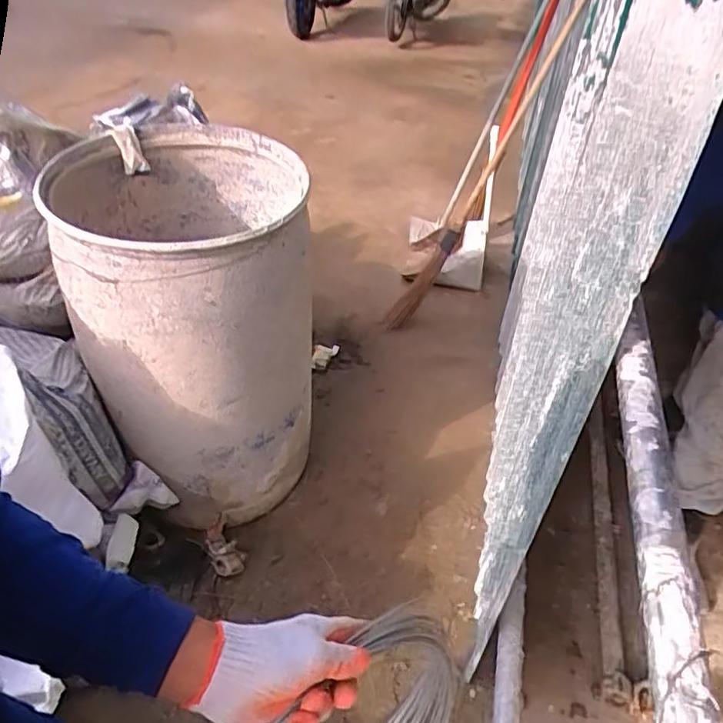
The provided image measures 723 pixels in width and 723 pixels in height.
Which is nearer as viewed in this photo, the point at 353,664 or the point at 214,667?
the point at 214,667

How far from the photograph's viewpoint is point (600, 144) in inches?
46.45

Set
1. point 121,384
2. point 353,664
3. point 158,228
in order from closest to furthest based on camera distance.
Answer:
point 353,664 < point 121,384 < point 158,228

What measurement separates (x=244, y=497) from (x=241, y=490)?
0.04 metres

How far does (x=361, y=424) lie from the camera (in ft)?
7.24

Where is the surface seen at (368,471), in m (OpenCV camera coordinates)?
(0.023, 0.352, 1.963)

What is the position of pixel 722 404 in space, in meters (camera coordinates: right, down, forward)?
(0.893, 0.107, 1.511)

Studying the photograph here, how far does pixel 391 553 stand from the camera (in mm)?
1723

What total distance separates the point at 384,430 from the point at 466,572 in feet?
2.12

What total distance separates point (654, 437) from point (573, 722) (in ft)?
3.47

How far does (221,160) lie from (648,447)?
130.8 cm

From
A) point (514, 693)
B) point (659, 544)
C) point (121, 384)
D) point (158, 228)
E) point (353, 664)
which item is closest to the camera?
point (353, 664)

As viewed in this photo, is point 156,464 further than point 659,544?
Yes

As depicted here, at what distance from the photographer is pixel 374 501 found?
1856 mm

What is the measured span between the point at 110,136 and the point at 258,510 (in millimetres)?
1059

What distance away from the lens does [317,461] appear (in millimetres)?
1936

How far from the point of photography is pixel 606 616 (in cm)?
159.8

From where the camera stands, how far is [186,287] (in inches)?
45.91

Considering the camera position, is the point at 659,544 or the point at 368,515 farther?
the point at 368,515

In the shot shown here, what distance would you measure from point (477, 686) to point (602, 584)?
47.1 cm

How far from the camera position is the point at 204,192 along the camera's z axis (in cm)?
164.4

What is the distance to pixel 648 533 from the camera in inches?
23.76

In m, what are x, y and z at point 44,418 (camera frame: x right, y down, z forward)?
(-0.679, 0.121, 1.308)
